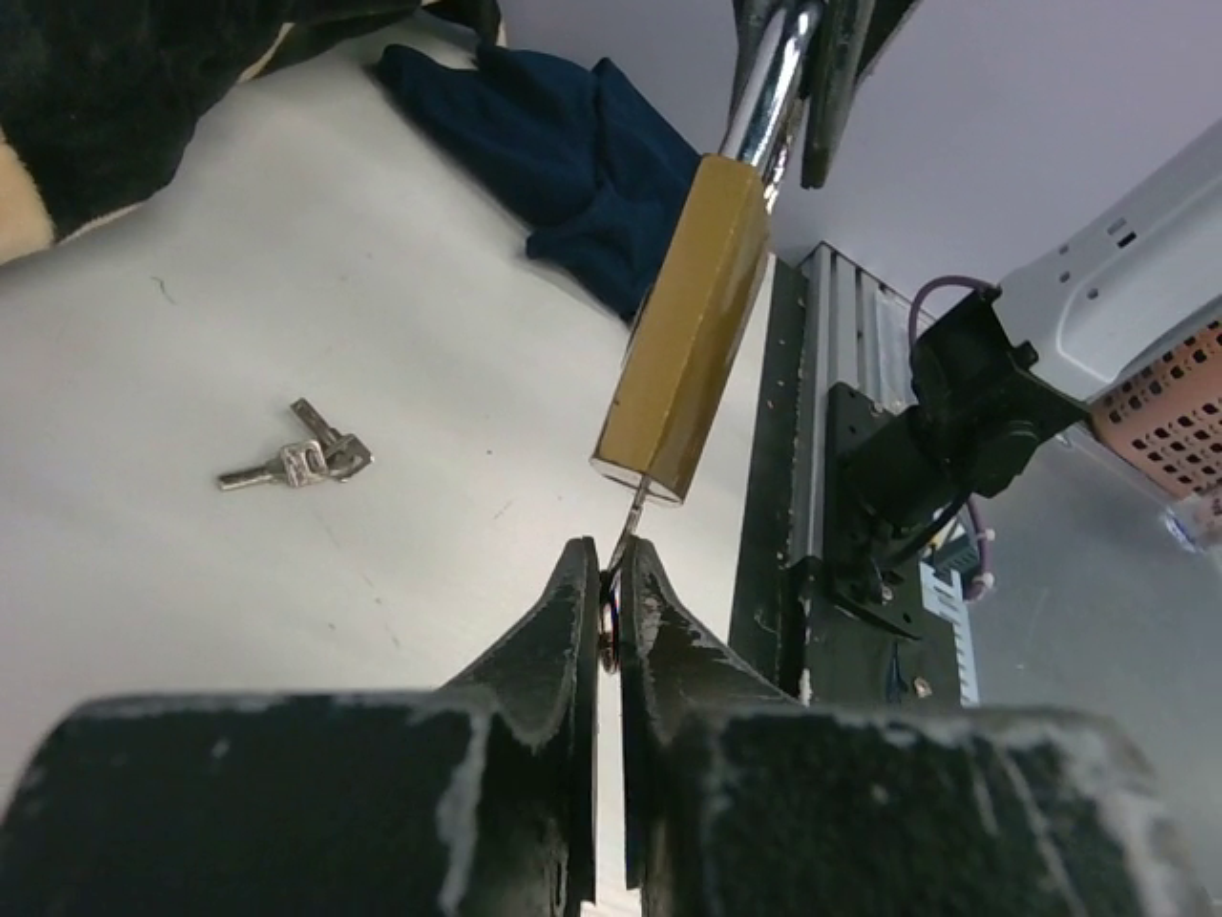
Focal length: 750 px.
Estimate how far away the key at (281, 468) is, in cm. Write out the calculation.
Physical span ≈ 4.2 cm
Opposite edges: (218, 484), (326, 458)
Span in pixels = sqrt((326 - 218)^2 + (484 - 458)^2) = 111 px
Distance = focal length * physical span / span in pixels = 750 * 4.2 / 111 = 28.4 cm
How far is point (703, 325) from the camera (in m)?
0.11
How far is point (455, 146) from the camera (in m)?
0.48
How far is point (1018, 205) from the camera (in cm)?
65.0
